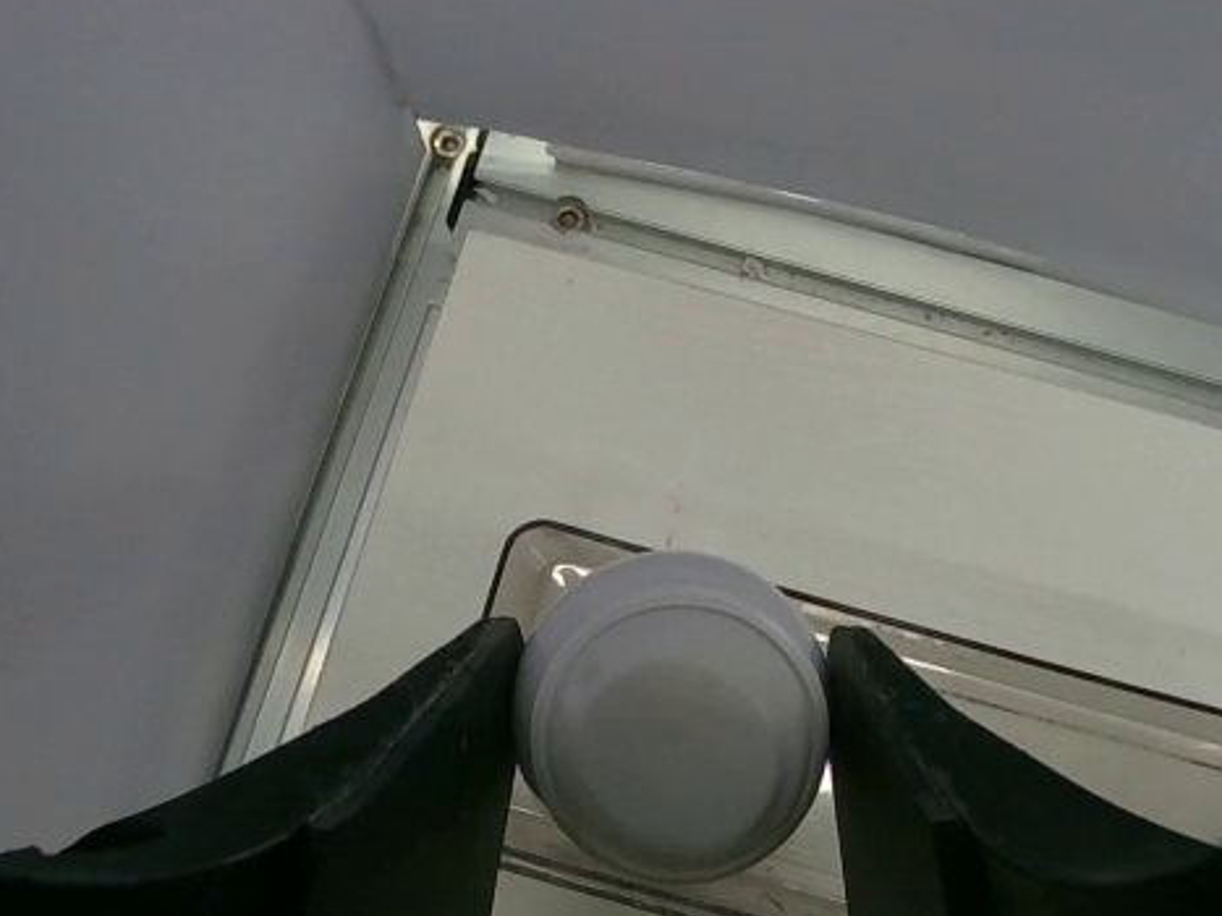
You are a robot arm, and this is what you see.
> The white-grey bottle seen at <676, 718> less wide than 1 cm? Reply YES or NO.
NO
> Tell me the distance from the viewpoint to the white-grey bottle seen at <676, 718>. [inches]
The white-grey bottle seen at <676, 718> sits about 4.3 in away.
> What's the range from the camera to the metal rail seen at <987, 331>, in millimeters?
341 mm.
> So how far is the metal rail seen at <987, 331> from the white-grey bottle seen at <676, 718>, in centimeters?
Roughly 26.4 cm in a straight line.
